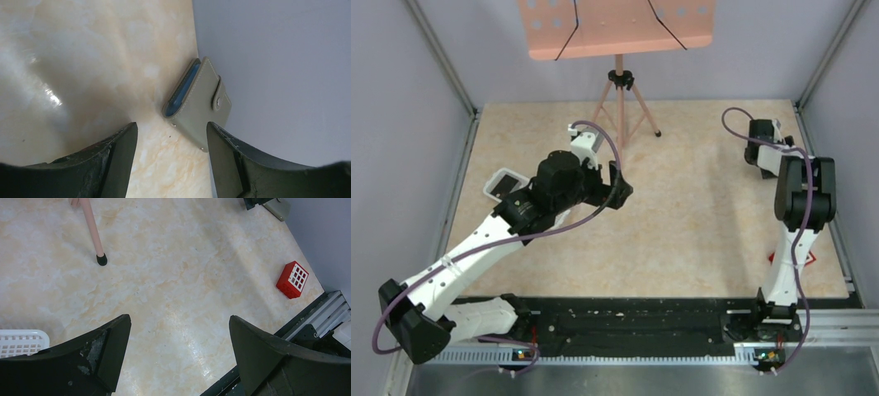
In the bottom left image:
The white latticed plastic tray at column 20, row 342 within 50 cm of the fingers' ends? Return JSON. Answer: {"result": true}
